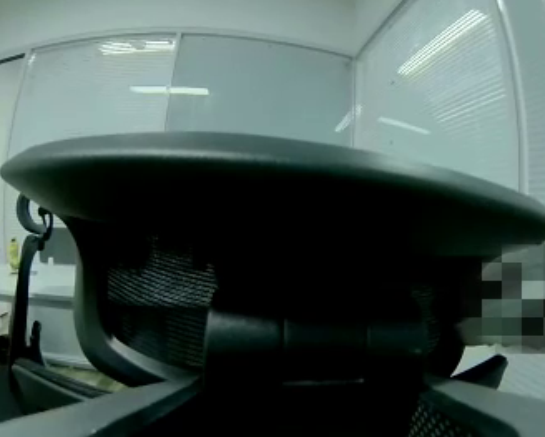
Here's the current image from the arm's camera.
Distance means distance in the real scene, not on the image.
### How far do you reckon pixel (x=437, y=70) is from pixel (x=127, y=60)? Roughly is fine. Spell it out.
One hundred eighty-nine centimetres

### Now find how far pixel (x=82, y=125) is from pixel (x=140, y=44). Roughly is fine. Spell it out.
Sixty-eight centimetres

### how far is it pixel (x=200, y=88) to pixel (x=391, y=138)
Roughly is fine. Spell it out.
One hundred twenty-five centimetres

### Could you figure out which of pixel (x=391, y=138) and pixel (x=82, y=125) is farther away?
Pixel (x=82, y=125)

